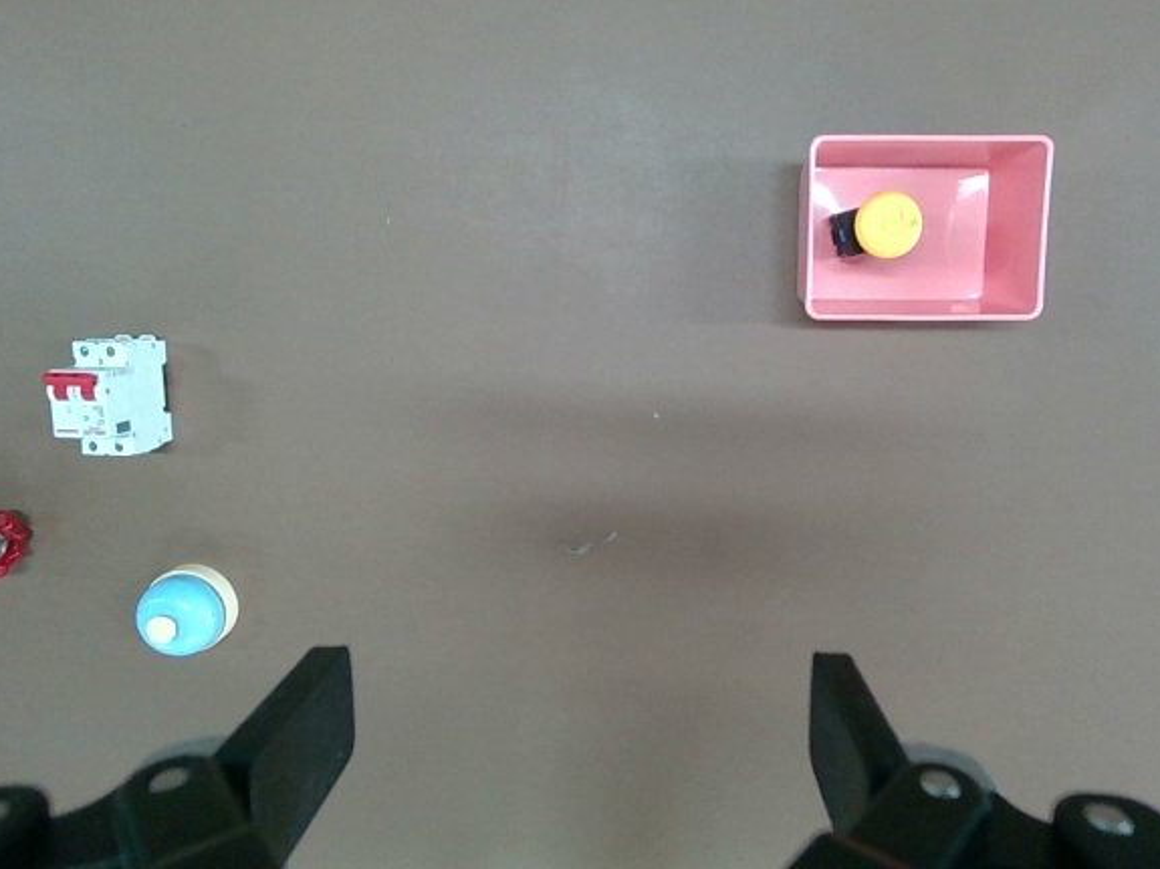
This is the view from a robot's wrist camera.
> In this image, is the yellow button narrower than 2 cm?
nope
